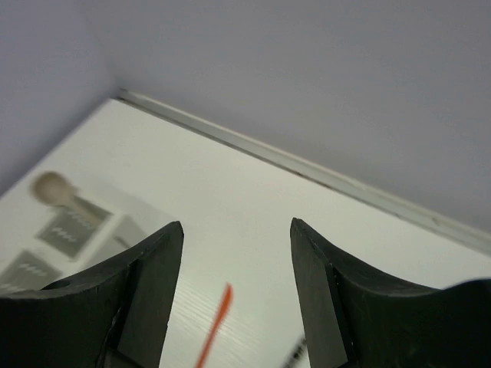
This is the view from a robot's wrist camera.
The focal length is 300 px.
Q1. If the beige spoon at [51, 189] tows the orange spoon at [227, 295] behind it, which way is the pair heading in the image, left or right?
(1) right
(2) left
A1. 2

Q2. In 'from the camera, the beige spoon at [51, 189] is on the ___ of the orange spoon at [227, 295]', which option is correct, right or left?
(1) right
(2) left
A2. 2

